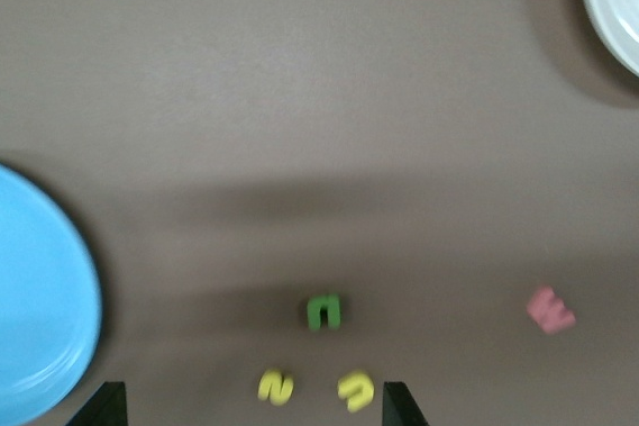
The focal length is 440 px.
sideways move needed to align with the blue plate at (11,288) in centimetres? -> left 18.1
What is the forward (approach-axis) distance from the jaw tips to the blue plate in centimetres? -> 14.0
